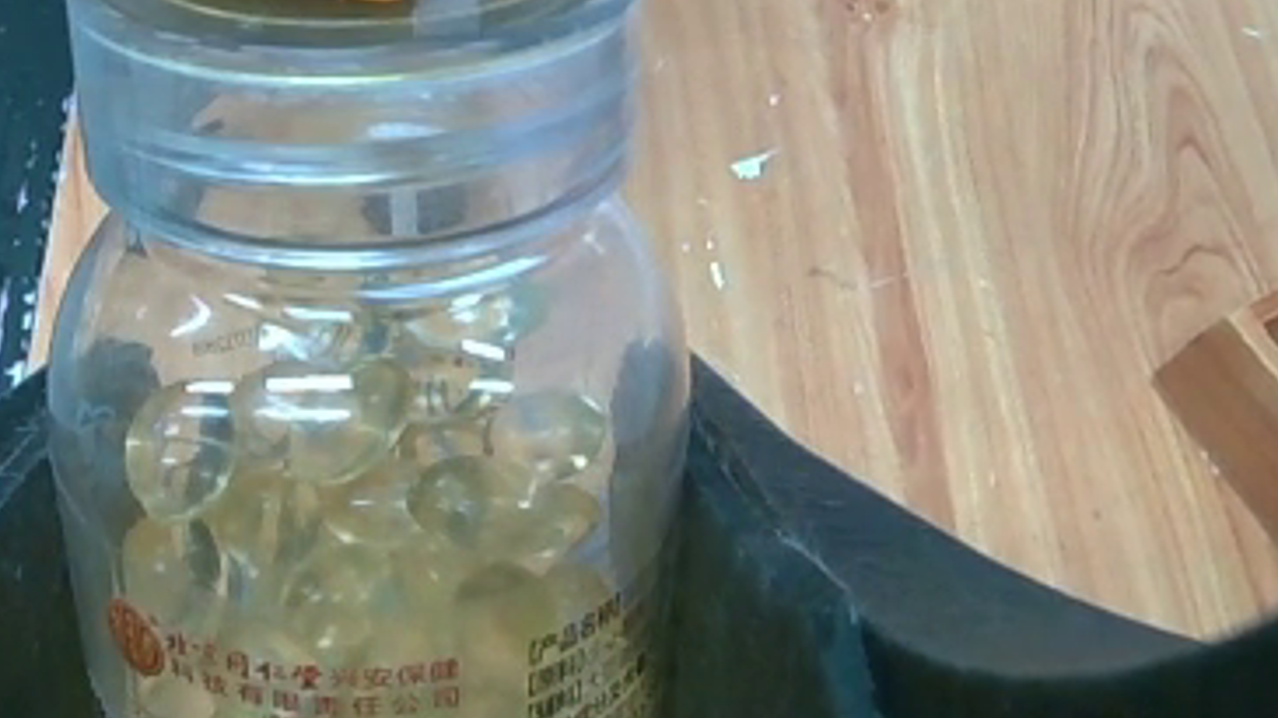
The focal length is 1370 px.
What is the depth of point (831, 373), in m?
0.411
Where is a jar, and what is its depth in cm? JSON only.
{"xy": [369, 376], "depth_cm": 8.8}
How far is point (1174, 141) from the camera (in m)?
0.453
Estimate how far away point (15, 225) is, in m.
0.433
